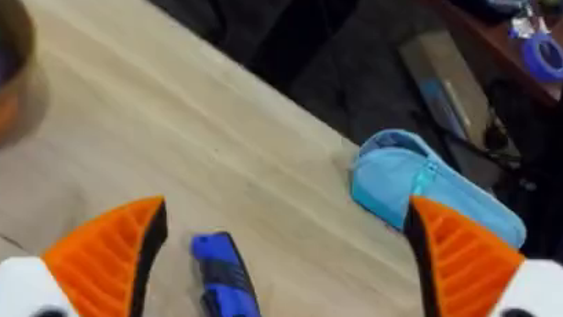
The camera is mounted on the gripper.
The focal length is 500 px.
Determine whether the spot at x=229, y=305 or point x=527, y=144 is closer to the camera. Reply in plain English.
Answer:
The spot at x=229, y=305 is in front.
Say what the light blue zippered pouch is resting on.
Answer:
a light wooden tabletop
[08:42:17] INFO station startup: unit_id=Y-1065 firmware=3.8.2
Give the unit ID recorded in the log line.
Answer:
Y-1065
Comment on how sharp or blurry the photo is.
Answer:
The photo is soft and somewhat blurry.
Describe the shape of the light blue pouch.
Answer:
elongated with rounded ends
